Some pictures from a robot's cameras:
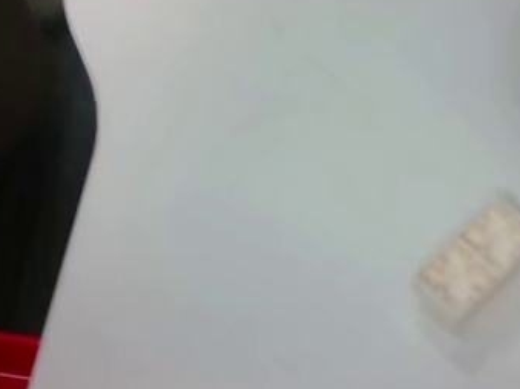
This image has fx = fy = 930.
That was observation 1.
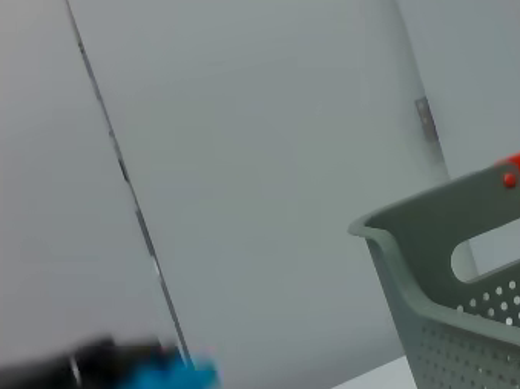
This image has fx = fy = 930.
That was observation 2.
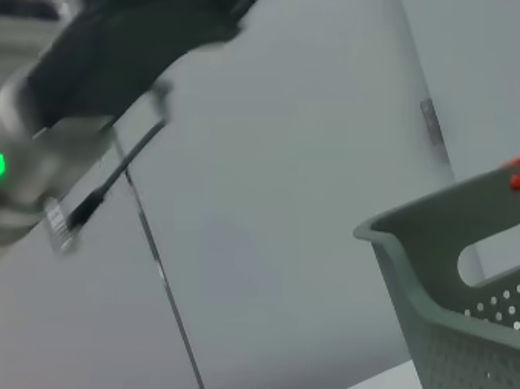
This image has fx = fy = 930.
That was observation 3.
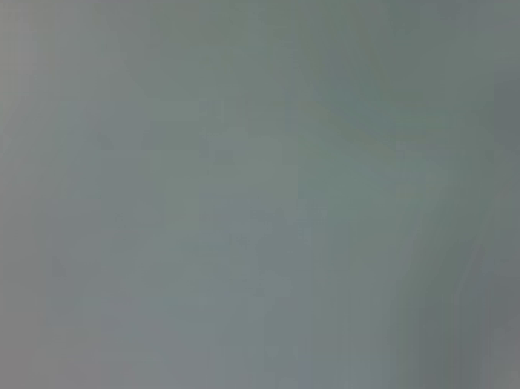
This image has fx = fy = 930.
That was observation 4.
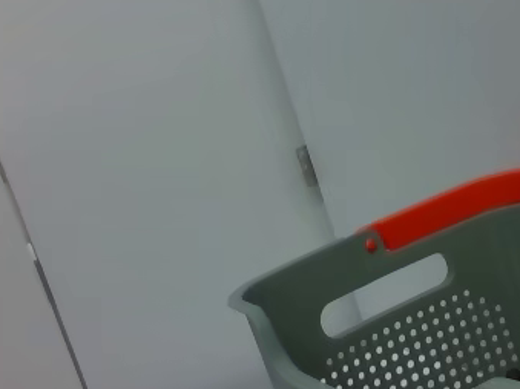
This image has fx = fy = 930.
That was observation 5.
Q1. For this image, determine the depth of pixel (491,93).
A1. 70.9 centimeters

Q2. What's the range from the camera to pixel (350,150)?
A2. 91.5 centimeters

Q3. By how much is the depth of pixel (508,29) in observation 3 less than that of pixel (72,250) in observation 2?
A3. 11.9 centimeters

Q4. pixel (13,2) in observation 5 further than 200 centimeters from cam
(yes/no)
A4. no

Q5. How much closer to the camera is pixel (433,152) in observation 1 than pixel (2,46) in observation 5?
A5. 64.7 centimeters

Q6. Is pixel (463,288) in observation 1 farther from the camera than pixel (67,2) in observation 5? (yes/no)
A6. no

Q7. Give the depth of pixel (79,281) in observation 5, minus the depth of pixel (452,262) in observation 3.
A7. 39.7 centimeters

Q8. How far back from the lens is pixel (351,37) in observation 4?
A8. 22.2 centimeters

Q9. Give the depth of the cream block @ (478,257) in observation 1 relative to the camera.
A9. 25.1 centimeters

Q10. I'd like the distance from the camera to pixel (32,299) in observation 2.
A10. 87.5 centimeters

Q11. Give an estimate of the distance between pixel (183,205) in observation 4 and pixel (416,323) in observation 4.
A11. 6.3 centimeters

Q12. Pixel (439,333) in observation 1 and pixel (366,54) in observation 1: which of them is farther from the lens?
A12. pixel (366,54) in observation 1

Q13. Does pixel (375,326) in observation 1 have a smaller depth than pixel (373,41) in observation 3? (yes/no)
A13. yes

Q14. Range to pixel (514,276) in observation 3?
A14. 56.9 centimeters

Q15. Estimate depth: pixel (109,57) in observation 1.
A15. 29.4 centimeters

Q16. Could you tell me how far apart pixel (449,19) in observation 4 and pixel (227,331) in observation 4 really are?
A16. 9.1 centimeters

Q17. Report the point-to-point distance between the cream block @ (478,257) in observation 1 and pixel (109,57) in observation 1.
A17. 12.9 centimeters

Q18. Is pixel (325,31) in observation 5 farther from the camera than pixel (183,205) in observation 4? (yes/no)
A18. yes

